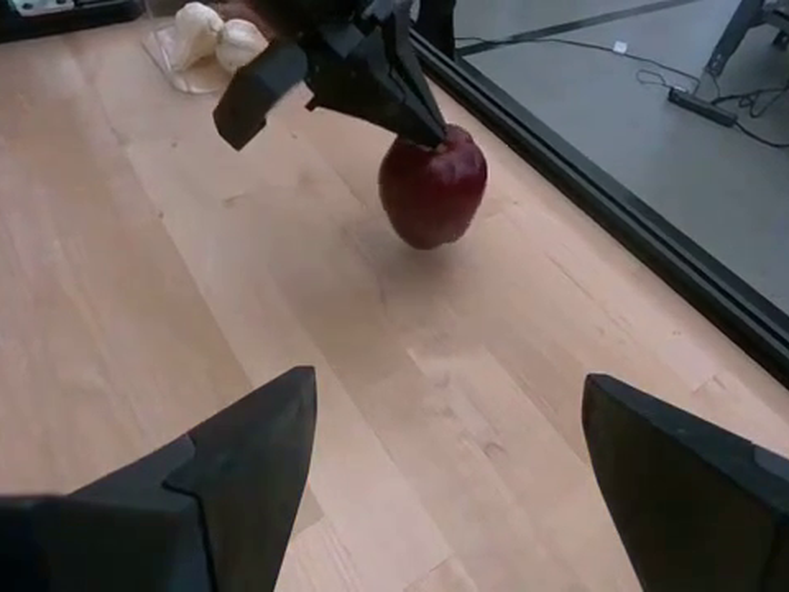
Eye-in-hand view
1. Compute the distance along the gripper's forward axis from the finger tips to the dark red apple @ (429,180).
25.2 cm
